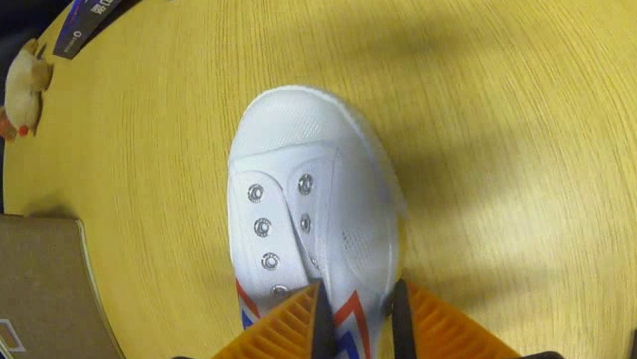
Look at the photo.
**Question:** How much distance separates the camera from the white shoe?
**Answer:** 14.3 centimetres

**Question:** How far away does the round wooden tabletop at (566, 88) sit from the point where this was shot?
**Answer:** 14.1 centimetres

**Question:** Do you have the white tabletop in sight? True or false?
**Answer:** false

**Question:** Find out if the point at (590, 26) is farther than 30 centimetres from the camera
True or false?
**Answer:** false

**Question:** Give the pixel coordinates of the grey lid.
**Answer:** no grey lid in view

